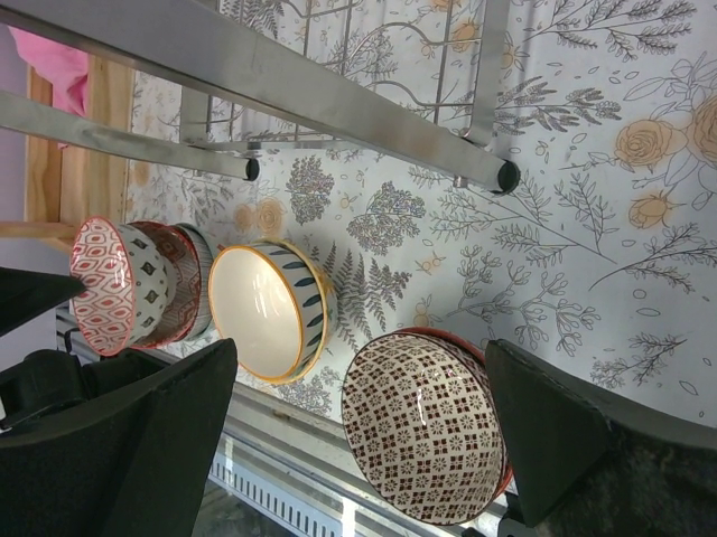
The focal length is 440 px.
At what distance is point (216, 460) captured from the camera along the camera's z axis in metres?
0.513

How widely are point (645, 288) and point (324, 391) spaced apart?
0.891 ft

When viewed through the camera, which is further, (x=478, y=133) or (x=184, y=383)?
(x=478, y=133)

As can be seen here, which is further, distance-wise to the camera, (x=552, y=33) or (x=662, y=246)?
(x=552, y=33)

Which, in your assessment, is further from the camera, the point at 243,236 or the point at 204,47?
the point at 243,236

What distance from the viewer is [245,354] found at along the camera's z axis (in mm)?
379

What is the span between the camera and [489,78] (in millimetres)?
239

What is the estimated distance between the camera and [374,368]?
303mm

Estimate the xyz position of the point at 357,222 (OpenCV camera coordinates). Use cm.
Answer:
(-0.4, -4.4, 37.4)

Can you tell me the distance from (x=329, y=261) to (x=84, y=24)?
1.009ft

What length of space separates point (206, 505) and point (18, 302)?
32.1cm

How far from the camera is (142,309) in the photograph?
361mm

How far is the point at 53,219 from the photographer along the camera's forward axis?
73.1cm

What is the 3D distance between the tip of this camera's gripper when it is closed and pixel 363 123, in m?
0.078

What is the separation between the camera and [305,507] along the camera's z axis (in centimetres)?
42.9

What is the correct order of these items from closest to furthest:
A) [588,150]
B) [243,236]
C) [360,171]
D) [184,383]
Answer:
[184,383] < [588,150] < [360,171] < [243,236]

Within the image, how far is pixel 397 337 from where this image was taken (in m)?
0.272

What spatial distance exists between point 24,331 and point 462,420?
2.627 feet

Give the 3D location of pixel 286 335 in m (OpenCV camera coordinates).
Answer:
(-0.066, 0.053, 0.379)

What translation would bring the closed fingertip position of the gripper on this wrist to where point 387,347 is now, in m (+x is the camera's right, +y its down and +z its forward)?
(0.017, 0.029, 0.137)

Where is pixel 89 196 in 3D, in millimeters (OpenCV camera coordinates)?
(-362, -103, 575)

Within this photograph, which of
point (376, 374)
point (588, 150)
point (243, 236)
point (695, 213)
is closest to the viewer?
point (695, 213)

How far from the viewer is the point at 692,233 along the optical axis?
238 mm

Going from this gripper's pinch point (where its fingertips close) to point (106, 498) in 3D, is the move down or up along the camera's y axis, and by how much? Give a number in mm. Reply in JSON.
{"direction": "down", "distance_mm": 20}

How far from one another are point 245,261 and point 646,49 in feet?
0.986

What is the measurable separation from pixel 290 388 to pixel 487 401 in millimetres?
245

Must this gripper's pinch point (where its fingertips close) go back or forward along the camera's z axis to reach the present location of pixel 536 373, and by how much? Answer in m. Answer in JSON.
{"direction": "back", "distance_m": 0.043}
